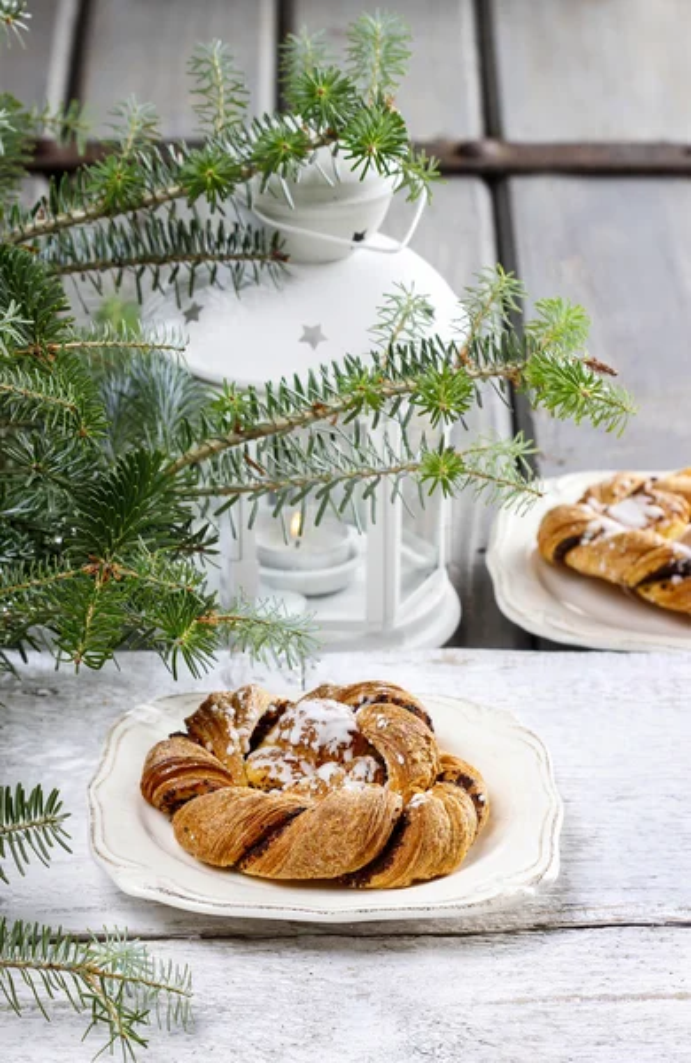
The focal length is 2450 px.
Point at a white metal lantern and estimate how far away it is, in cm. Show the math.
Location: (333, 551)
Edge pixels: (291, 222), (369, 647)
Span in the image = sqrt((369 - 291)^2 + (647 - 222)^2) = 432 px
Actual span ≈ 22.8 cm
Depth = focal length * actual span / span in the image = 2450 * 22.8 / 432 = 129.3 cm
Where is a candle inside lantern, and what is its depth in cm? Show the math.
Location: (302, 543)
Edge pixels: (257, 543), (349, 544)
Span in the image = sqrt((349 - 257)^2 + (544 - 543)^2) = 92 px
Actual span ≈ 5.1 cm
Depth = focal length * actual span / span in the image = 2450 * 5.1 / 92 = 135.8 cm
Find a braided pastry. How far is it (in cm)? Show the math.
Location: (319, 789)
Edge pixels: (146, 768), (486, 806)
Span in the image = sqrt((486 - 146)^2 + (806 - 768)^2) = 342 px
Actual span ≈ 14.7 cm
Depth = focal length * actual span / span in the image = 2450 * 14.7 / 342 = 105.3 cm
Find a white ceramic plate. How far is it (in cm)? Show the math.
Location: (245, 895)
Edge pixels: (93, 835), (560, 821)
Span in the image = sqrt((560 - 93)^2 + (835 - 821)^2) = 467 px
Actual span ≈ 20.0 cm
Depth = focal length * actual span / span in the image = 2450 * 20.0 / 467 = 104.9 cm
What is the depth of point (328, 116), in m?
1.130
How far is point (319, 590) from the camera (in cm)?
134.5
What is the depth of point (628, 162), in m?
1.897
